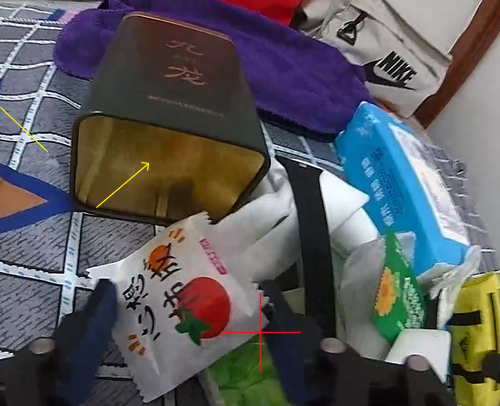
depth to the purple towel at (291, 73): 13.2 inches
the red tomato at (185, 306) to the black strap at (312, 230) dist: 2.6 inches
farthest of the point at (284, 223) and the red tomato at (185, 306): the point at (284, 223)
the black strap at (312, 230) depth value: 5.4 inches
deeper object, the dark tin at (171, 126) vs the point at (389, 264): the point at (389, 264)
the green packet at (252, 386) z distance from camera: 4.0 inches
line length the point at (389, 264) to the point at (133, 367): 4.8 inches
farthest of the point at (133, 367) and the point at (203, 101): the point at (203, 101)
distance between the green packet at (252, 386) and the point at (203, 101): 4.5 inches
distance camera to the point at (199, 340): 3.9 inches
